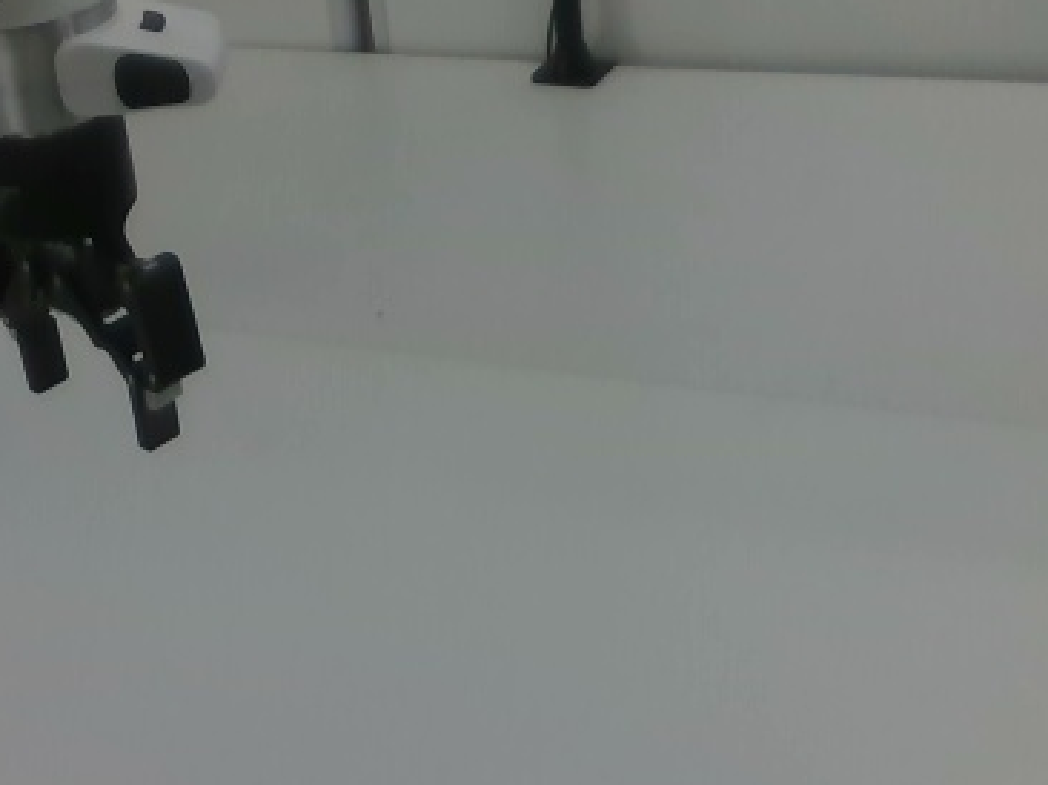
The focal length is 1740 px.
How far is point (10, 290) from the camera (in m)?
0.855
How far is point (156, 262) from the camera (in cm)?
78.9
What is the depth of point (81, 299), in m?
0.812
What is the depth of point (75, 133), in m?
0.778
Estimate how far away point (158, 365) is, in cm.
79.8
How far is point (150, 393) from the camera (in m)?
0.825
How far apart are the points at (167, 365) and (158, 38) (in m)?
0.149
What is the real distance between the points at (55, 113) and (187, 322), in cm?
11.4
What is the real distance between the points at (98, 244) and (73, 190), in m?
0.030
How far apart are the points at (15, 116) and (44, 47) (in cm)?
3.3
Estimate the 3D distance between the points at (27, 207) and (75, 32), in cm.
8.4
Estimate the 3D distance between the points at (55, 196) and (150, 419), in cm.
12.1
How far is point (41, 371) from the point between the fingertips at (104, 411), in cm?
4.5
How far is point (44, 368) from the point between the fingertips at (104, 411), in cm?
4.5
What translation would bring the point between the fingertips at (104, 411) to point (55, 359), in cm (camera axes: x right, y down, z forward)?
-2.9, -2.7, 2.3
